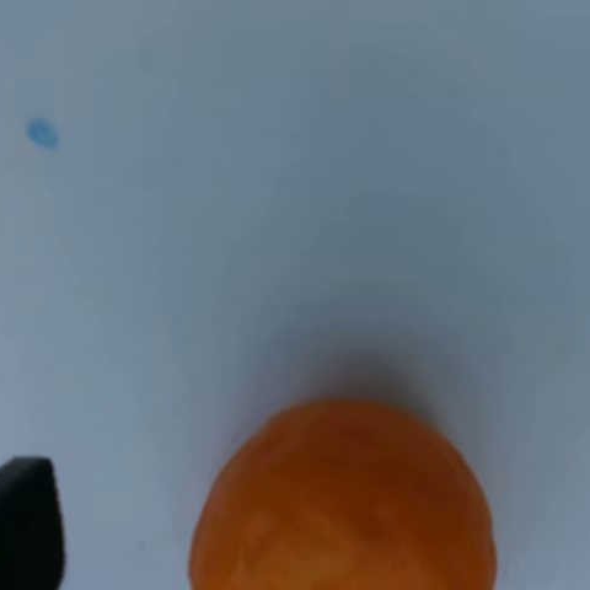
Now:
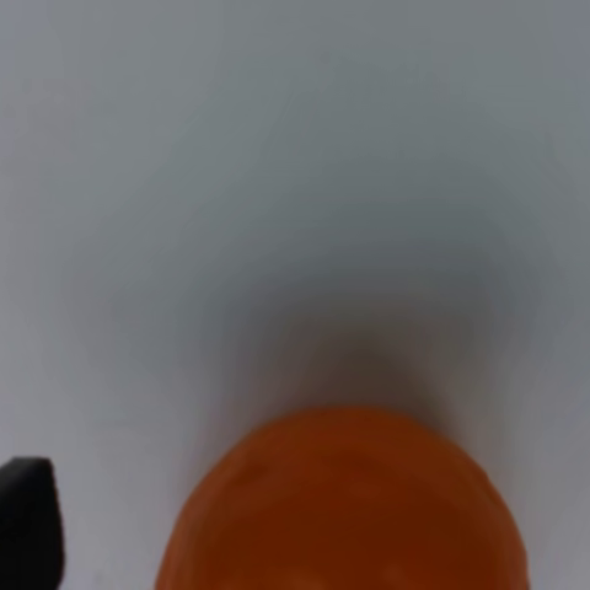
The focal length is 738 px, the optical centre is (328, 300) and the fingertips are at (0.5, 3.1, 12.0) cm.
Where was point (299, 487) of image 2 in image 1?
[309, 452]
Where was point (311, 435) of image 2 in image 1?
[321, 417]
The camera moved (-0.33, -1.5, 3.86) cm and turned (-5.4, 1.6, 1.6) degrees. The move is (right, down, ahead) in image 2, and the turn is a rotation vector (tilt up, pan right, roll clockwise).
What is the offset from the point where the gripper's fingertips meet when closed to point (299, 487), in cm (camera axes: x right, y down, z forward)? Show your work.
Same point in image 1: (309, 452)
Lens distortion: small
With the camera's turn undone = (309, 452) rotated by (5.4, -1.6, -1.6) degrees = (292, 382)
Shift in y = 382 - 487 = -105 px
Pixels from centre = 382 - 300 = 82 px
Depth = (focal length · move down - pixels from centre · move ahead) / shift = (738 · (-1.5) - 82 · 3.86) / (-105) = (-1107 - 316.52) / (-105) = -1423.52 / (-105) = 13.6 cm
Right of the camera = (x - centre x) · depth / focal length = (299 - 328) · 13.6 / 738 = -0.5 cm
Down from the camera = (y - centre y) · depth / focal length = (487 - 300) · 13.6 / 738 = 3.4 cm
From the fingertips = (right, down, depth) - fingertips = (-0.5, 3.4, 13.6) - (0.5, 3.1, 12.0) = (-1.0, 0.3, 1.6) cm
Would the fingertips close on that exact spot? maybe
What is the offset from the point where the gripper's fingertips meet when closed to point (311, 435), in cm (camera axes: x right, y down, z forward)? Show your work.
Same point in image 1: (321, 417)
Lens distortion: small
With the camera's turn undone = (321, 417) rotated by (5.4, -1.6, -1.6) degrees = (303, 347)
Shift in y = 347 - 435 = -88 px
Pixels from centre = 347 - 300 = 47 px
Depth = (focal length · move down - pixels from centre · move ahead) / shift = (738 · (-1.5) - 47 · 3.86) / (-88) = (-1107 - 181.42) / (-88) = -1288.42 / (-88) = 14.6 cm
Right of the camera = (x - centre x) · depth / focal length = (311 - 328) · 14.6 / 738 = -0.3 cm
Down from the camera = (y - centre y) · depth / focal length = (435 - 300) · 14.6 / 738 = 2.7 cm
From the fingertips = (right, down, depth) - fingertips = (-0.3, 2.7, 14.6) - (0.5, 3.1, 12.0) = (-0.8, -0.4, 2.6) cm
Would the fingertips close on that exact spot? no
